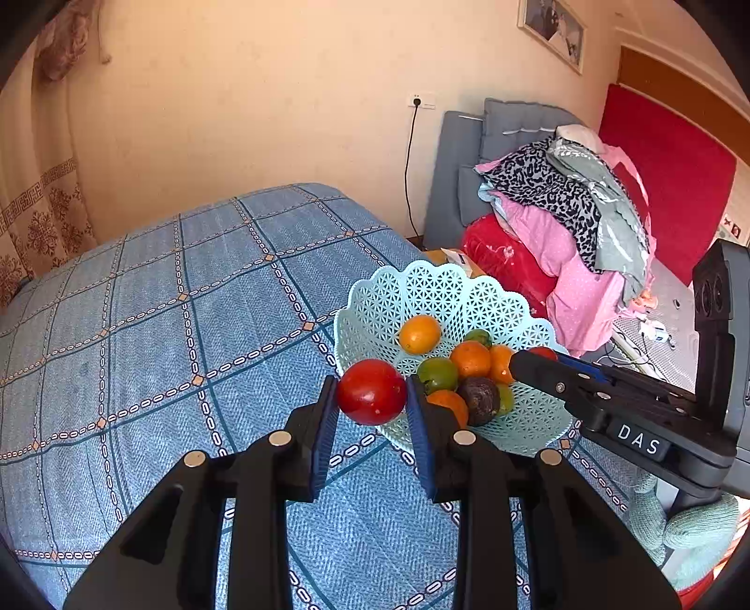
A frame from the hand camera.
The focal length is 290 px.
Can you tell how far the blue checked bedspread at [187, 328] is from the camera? ~10.8 inches
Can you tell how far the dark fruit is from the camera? ~8.1 inches
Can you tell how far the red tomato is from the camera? ~4.3 inches
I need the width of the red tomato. ~1.1 inches
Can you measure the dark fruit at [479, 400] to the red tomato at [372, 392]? ~5.2 inches
